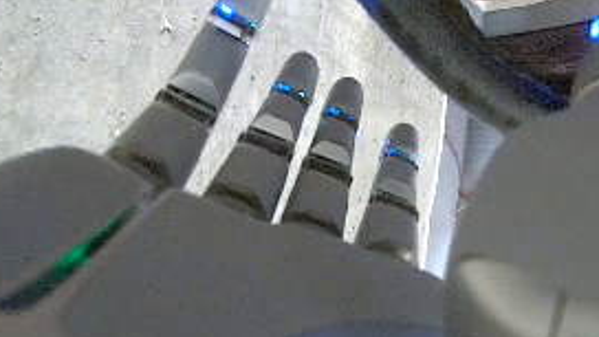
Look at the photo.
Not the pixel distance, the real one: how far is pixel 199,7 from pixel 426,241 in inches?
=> ~13.0 inches.
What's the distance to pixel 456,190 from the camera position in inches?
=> ~24.0 inches.
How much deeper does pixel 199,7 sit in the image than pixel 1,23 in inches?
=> ~4.7 inches.
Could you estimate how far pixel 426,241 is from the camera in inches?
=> ~21.4 inches.
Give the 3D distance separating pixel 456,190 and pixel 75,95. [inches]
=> ~17.7 inches.
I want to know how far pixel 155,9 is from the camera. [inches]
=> ~14.1 inches.
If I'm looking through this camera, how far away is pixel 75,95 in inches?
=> ~12.5 inches.
